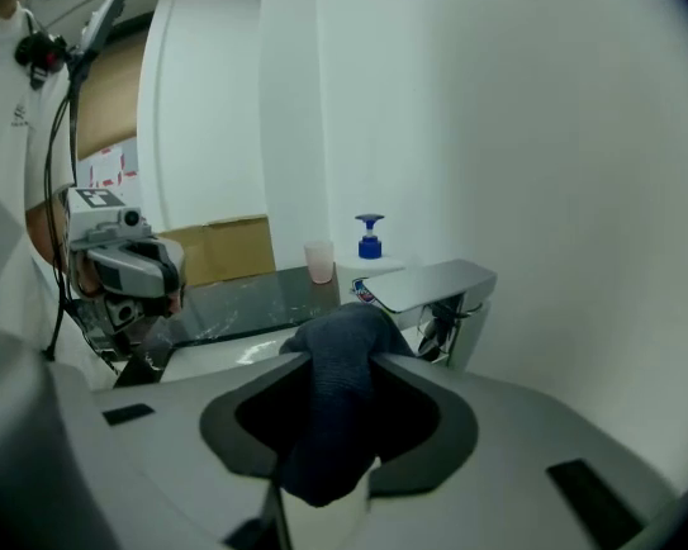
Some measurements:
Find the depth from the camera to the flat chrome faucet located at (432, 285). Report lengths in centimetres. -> around 12.4 cm
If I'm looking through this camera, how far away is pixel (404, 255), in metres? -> around 0.316 m
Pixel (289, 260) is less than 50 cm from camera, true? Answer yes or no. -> no
